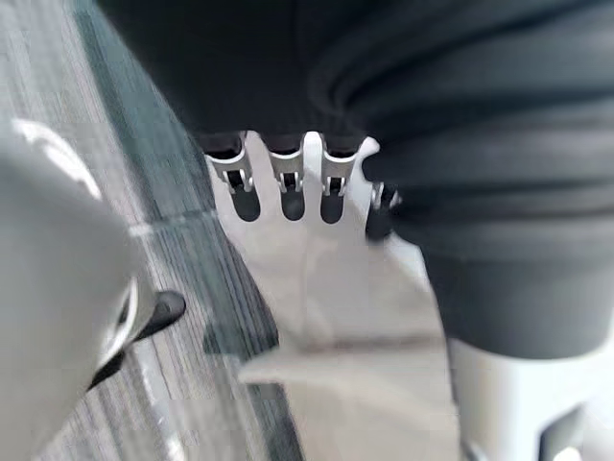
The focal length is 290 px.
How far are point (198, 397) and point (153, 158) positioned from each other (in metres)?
0.430

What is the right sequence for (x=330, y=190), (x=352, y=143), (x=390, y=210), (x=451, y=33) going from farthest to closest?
(x=330, y=190)
(x=352, y=143)
(x=390, y=210)
(x=451, y=33)

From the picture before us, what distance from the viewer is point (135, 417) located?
473 millimetres

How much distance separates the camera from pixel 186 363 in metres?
0.508

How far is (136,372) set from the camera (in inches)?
18.92

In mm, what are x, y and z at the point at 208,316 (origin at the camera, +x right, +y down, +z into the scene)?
(-193, 140, 528)

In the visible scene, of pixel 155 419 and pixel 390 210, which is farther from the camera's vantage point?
pixel 155 419

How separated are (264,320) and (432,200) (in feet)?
1.759

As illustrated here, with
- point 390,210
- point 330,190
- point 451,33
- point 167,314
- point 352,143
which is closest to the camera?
point 451,33

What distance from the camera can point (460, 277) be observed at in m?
0.068

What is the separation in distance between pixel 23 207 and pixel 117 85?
513 mm

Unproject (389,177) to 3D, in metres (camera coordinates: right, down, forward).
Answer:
(0.017, -0.014, 0.066)

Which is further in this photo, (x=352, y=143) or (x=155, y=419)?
(x=155, y=419)

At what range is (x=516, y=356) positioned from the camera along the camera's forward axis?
0.221 feet

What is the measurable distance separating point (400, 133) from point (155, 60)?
60 mm

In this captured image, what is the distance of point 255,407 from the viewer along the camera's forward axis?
1.760 feet

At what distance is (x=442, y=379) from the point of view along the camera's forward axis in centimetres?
23.3

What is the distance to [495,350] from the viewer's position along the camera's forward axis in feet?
0.228

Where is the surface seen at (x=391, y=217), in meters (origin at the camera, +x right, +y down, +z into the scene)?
(0.021, -0.006, 0.078)

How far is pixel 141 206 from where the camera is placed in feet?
1.678

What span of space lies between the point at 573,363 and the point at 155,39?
0.118 meters

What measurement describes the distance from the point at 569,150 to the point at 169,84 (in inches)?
3.48

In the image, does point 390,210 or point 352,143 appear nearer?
point 390,210
